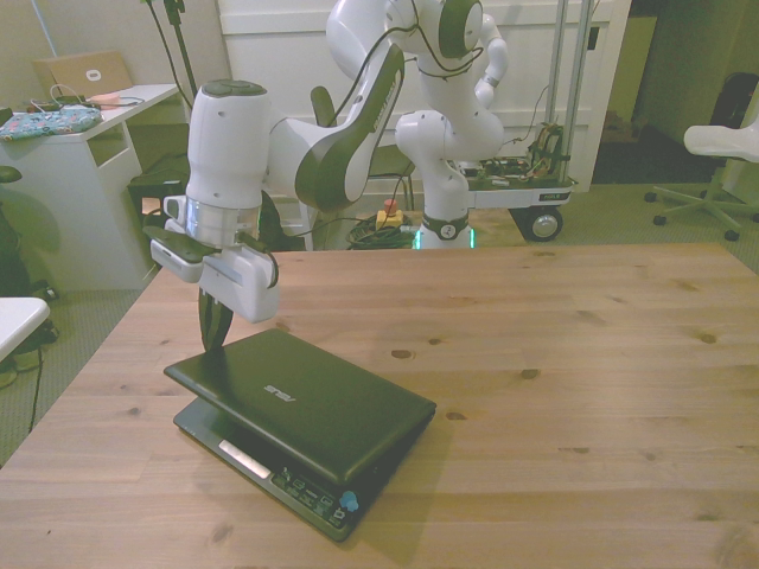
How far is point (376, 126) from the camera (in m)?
0.585
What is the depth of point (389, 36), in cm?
61.6
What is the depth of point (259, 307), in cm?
53.8
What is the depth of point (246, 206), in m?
0.533
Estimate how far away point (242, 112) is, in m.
0.486
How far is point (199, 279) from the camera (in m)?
0.595
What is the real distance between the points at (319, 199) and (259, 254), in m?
0.095
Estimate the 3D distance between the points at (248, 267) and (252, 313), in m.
0.055
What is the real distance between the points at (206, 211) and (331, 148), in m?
0.157
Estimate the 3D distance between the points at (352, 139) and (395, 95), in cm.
12.8
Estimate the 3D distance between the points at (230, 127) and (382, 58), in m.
0.234
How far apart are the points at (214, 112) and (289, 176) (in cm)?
10.9
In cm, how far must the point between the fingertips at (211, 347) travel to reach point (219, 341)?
1.8
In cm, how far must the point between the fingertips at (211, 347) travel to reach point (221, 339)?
2.2
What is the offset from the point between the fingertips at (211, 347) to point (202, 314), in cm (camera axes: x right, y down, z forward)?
-0.5, -4.7, -2.2
